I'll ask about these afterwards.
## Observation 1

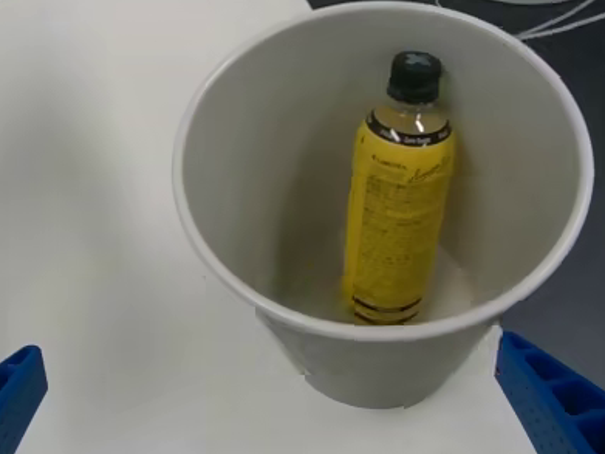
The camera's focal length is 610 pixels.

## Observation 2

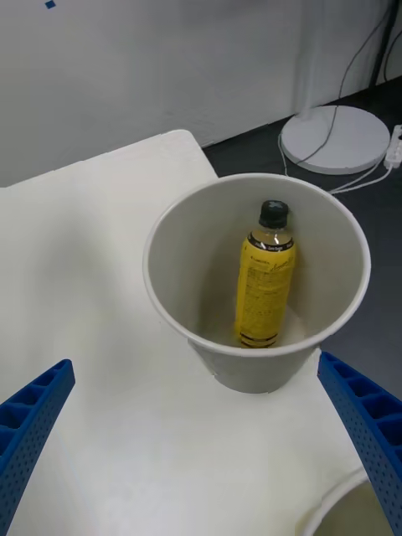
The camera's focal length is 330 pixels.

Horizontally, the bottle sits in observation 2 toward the right.
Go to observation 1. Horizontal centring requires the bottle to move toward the left.
